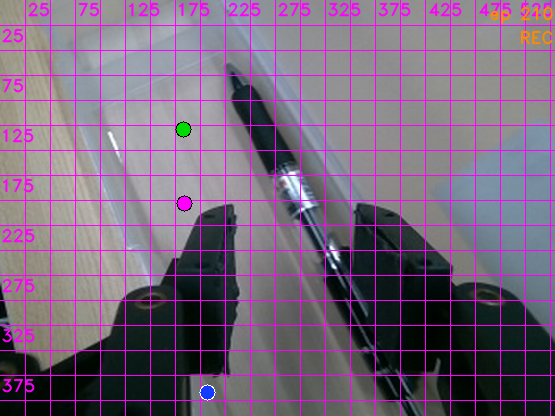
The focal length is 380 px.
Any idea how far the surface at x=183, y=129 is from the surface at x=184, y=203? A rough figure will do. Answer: 33 millimeters.
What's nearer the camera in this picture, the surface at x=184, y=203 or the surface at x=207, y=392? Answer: The surface at x=207, y=392.
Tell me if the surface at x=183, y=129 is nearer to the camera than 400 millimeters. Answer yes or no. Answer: Yes.
